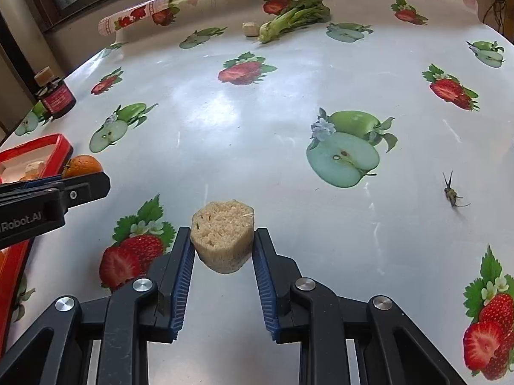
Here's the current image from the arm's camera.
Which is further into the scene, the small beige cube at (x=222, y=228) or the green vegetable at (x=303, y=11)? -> green vegetable
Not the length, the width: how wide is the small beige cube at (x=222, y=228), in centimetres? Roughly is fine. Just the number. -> 3
